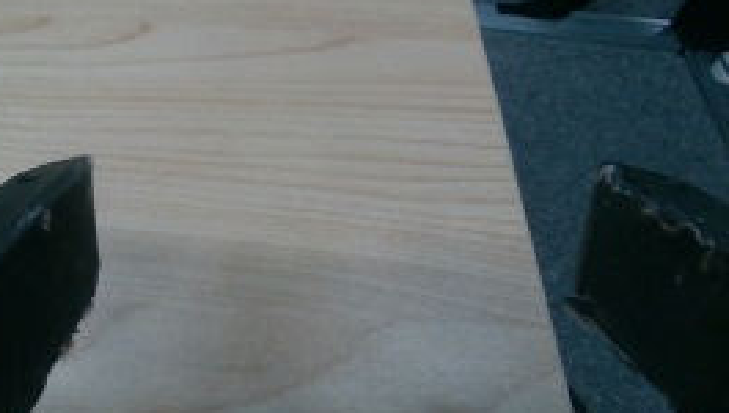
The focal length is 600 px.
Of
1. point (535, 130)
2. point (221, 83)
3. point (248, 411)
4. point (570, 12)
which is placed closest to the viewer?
point (248, 411)

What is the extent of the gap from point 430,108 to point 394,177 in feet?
0.10

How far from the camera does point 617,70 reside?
3.843 feet

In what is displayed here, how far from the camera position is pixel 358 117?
0.17 meters

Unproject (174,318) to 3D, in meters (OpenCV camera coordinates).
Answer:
(-0.041, 0.024, 0.126)

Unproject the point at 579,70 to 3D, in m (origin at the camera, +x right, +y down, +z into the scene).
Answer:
(0.391, -0.254, 1.158)

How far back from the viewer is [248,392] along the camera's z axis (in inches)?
4.74

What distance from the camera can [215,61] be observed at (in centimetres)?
17.5

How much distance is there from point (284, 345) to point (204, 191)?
1.77 inches

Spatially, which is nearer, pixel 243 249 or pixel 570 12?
pixel 243 249

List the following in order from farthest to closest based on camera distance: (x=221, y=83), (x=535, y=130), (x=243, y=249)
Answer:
1. (x=535, y=130)
2. (x=221, y=83)
3. (x=243, y=249)

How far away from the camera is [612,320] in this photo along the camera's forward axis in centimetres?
9.4

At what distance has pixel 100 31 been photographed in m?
0.18

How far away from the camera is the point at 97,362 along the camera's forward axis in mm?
118

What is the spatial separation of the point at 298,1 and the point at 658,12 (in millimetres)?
1304

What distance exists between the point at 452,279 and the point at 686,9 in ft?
4.16

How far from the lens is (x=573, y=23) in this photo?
1.24 m

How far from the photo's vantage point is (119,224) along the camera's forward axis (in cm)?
13.7

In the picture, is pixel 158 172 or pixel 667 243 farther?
pixel 158 172

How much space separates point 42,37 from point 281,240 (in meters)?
0.10

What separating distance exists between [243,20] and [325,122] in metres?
0.05

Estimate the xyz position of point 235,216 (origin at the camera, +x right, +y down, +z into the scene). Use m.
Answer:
(-0.032, 0.002, 0.144)
